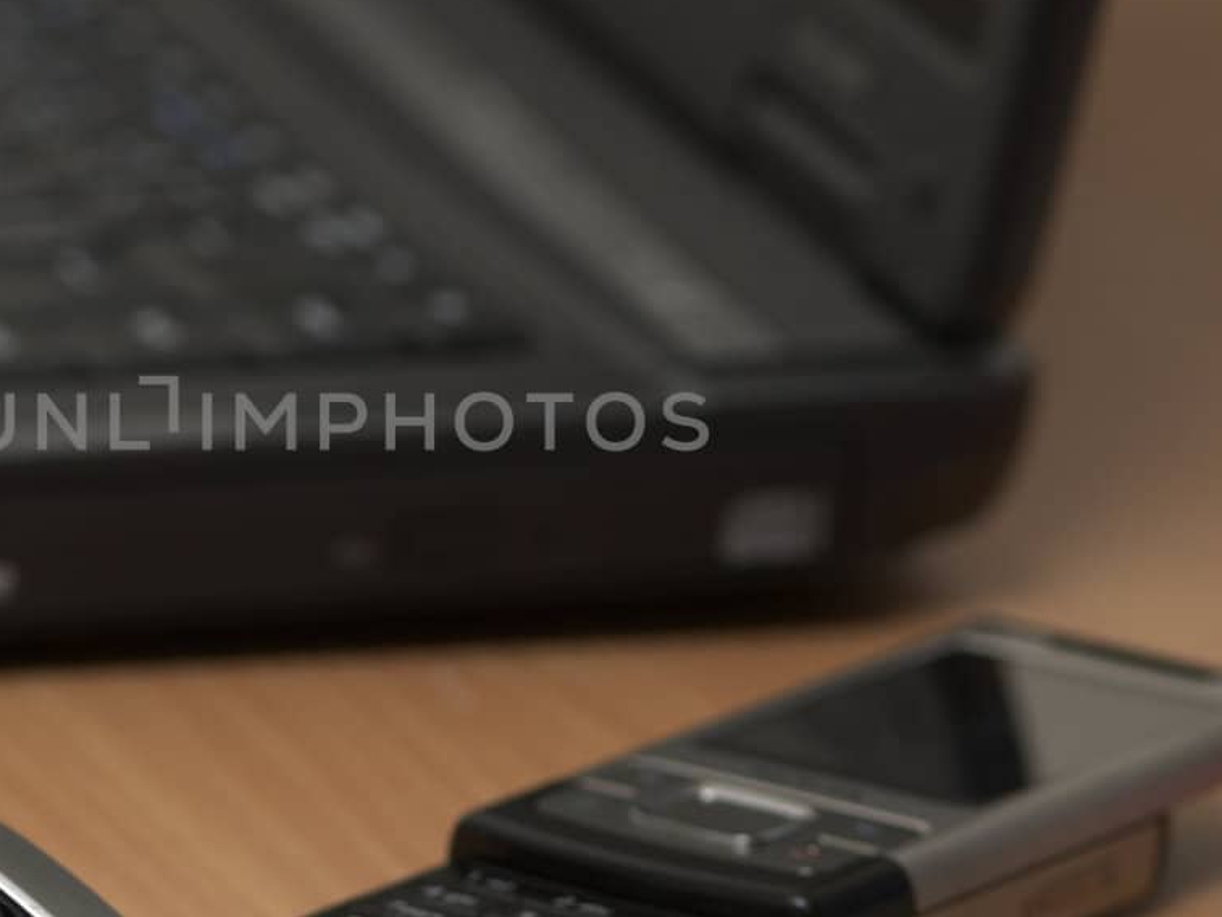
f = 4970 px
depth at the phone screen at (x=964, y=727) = 52.4cm
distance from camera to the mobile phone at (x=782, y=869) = 48.8cm
